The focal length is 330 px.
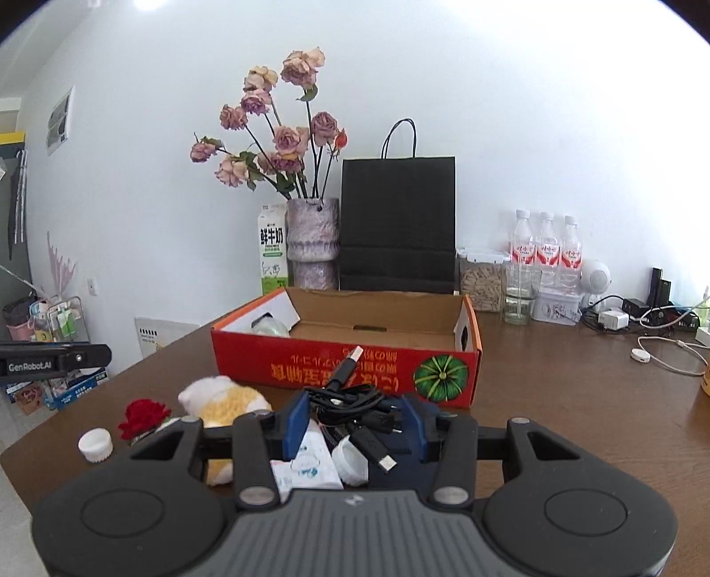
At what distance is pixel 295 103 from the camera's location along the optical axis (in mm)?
760

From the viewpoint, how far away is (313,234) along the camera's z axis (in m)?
0.740

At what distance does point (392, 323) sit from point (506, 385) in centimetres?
24.6

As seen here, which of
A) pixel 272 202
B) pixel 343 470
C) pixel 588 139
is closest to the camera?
pixel 343 470

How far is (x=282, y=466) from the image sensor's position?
218 mm

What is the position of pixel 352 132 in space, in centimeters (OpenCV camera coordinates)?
(-0.9, -48.0, 75.0)

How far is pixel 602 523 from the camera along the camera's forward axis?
0.038m

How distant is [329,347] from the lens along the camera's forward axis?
1.197 feet

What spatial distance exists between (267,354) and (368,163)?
50.1 cm

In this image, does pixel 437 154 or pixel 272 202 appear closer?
pixel 437 154

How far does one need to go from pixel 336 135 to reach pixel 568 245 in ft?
1.899

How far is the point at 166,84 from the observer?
2.745 feet

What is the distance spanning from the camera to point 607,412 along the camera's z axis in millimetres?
308

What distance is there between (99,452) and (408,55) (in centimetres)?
98.7

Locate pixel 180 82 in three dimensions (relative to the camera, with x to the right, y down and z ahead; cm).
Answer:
(-62.7, -85.1, 82.3)

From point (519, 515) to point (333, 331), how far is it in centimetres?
54.5

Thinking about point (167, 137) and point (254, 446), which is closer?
point (254, 446)

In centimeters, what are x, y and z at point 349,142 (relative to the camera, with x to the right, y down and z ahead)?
(-1.6, -45.7, 76.0)

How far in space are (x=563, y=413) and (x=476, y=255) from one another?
1.360ft

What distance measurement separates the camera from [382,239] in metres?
0.709

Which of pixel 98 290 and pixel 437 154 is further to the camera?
pixel 98 290

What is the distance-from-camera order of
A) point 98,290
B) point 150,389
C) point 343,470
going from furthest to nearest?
1. point 98,290
2. point 150,389
3. point 343,470

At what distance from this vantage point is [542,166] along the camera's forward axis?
640 mm
